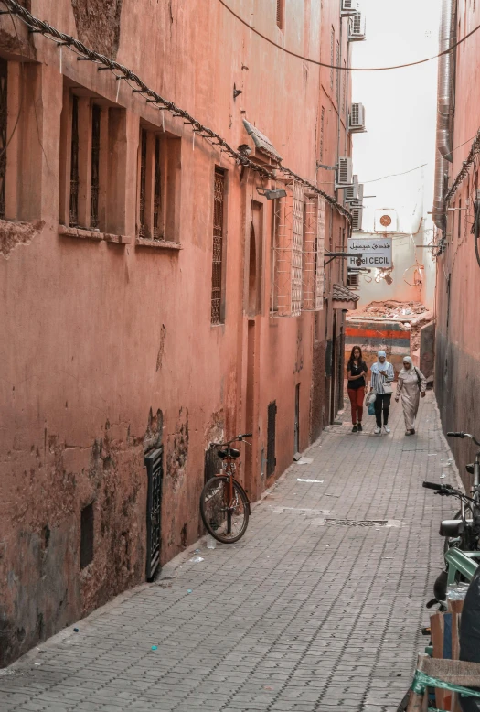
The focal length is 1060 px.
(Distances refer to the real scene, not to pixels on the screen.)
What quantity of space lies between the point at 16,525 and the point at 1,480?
0.37 metres

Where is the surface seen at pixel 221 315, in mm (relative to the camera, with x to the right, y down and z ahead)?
(-220, -489, 12781)

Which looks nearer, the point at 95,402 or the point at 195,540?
the point at 95,402

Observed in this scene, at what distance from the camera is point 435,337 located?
120ft

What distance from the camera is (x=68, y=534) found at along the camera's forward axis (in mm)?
7410

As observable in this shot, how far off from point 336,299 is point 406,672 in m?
20.3

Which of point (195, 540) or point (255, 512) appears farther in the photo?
point (255, 512)

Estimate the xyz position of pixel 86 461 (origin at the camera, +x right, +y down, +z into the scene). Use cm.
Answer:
(-112, 77, 776)

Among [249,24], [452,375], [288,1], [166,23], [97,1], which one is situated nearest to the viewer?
[97,1]

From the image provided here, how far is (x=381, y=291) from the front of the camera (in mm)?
60312

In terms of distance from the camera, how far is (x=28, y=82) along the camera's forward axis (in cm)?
671

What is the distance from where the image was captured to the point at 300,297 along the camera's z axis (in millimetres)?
17734

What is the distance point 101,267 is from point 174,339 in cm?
233

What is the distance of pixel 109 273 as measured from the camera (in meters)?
8.18

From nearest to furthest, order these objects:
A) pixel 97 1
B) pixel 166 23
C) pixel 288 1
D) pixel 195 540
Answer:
pixel 97 1 < pixel 166 23 < pixel 195 540 < pixel 288 1

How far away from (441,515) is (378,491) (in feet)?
7.11

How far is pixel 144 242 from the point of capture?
29.6 ft

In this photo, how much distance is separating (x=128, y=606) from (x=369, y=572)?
2.89 meters

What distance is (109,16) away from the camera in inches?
314

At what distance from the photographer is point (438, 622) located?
195 inches

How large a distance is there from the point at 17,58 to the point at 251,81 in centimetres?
791

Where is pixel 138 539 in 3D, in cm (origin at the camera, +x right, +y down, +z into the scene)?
(-88, 158, 920)

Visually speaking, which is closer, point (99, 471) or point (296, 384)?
point (99, 471)
